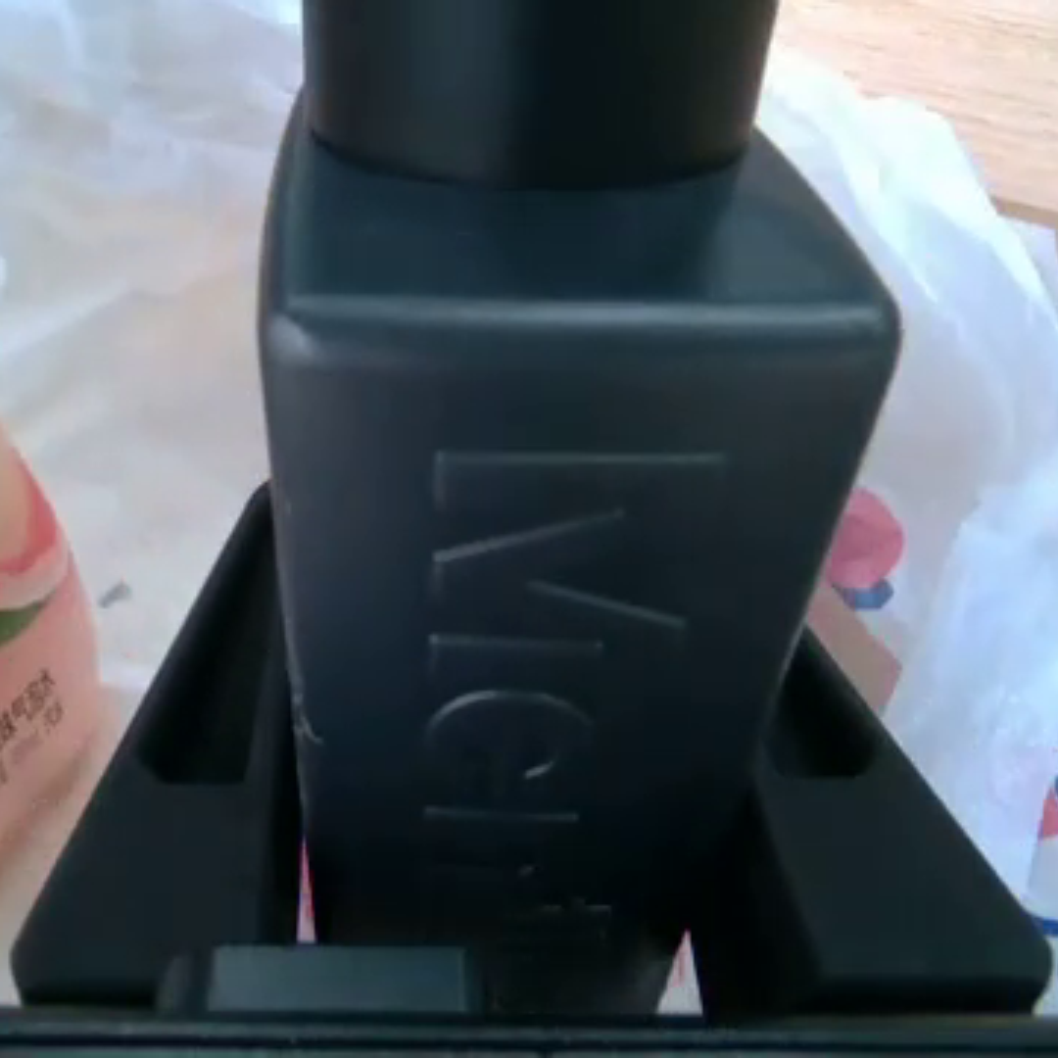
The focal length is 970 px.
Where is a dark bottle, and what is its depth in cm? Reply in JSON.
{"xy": [580, 318], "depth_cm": 5.2}
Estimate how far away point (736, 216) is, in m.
0.057
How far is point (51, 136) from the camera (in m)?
0.201
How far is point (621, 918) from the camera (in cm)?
8.7
